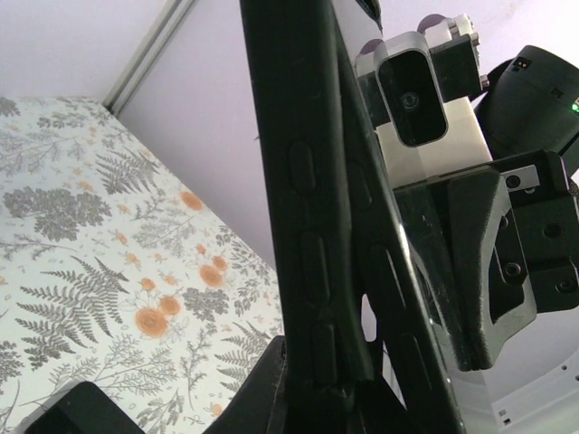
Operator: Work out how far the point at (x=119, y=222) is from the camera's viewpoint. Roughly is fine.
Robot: Seen from the camera, the point at (x=119, y=222) lies at a depth of 56 cm.
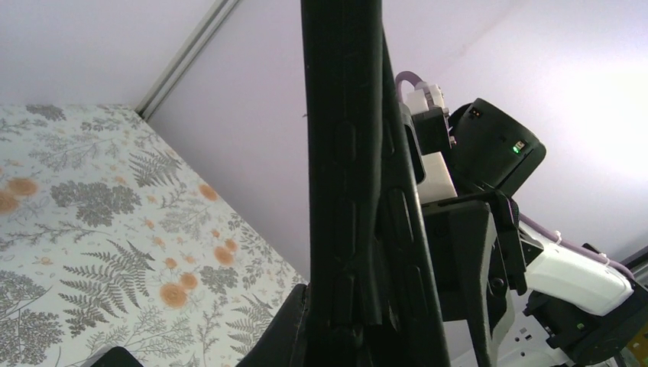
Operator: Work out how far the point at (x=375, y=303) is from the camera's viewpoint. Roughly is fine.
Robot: Seen from the camera, the point at (x=375, y=303) lies at a depth of 6 cm.
